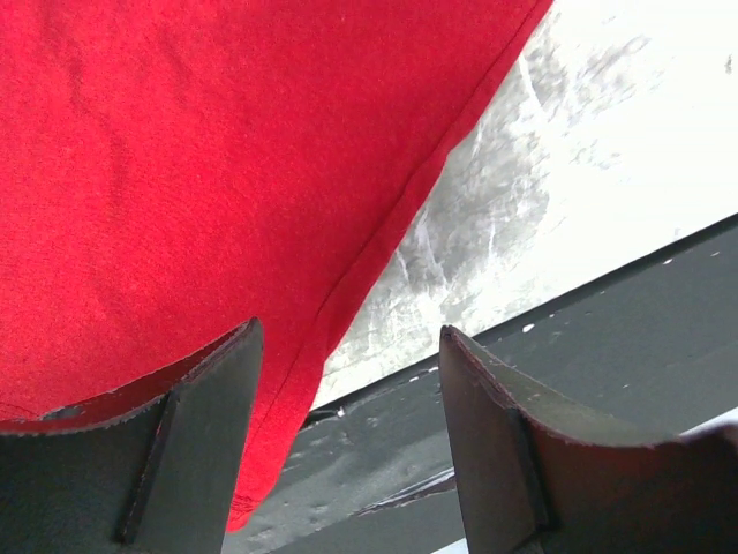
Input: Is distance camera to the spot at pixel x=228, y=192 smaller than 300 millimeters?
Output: yes
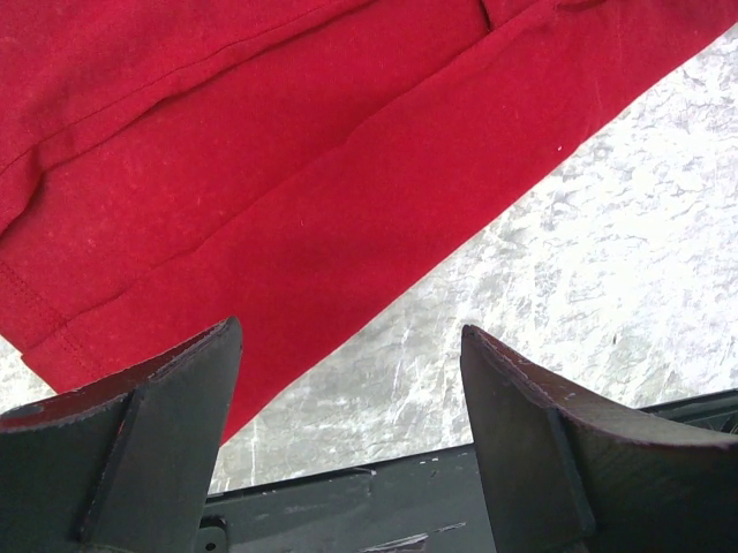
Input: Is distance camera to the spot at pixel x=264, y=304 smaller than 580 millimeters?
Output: yes
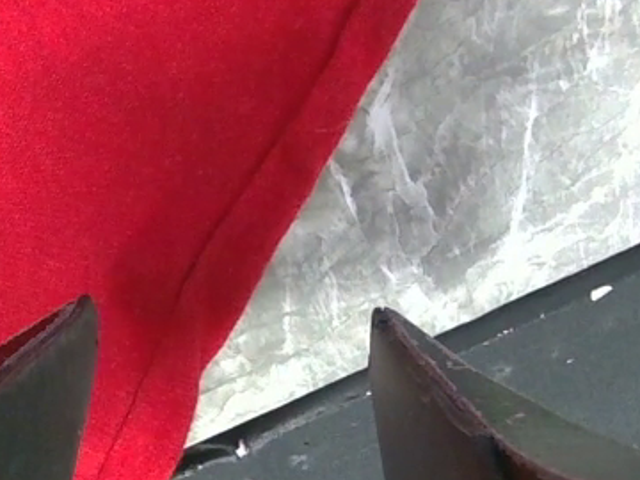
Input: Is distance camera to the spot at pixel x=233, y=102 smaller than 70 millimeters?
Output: no
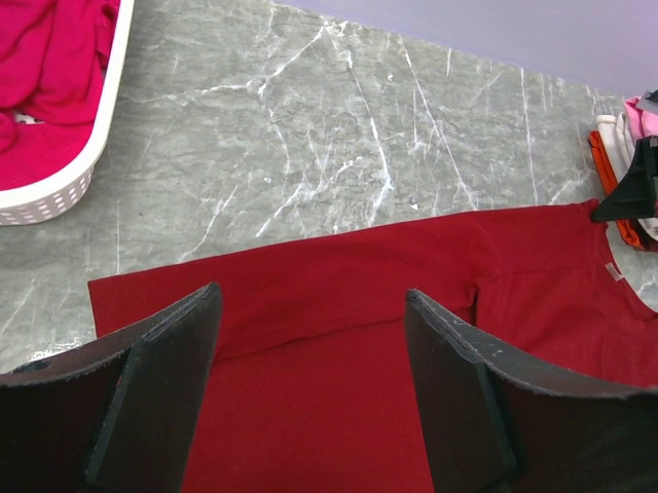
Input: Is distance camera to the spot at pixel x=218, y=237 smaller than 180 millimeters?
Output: no
